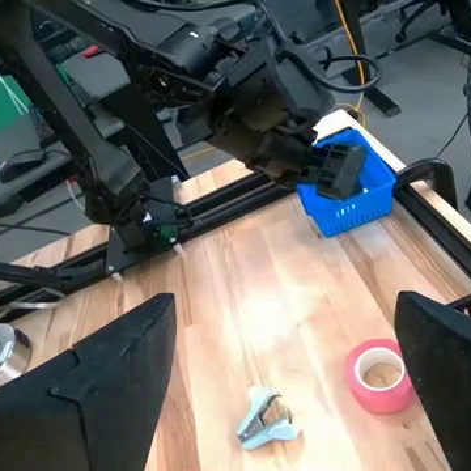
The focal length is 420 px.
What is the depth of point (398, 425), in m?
0.360
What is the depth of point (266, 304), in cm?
51.9
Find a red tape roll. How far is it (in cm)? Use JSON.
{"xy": [389, 399], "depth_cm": 36.0}
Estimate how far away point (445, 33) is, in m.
2.872
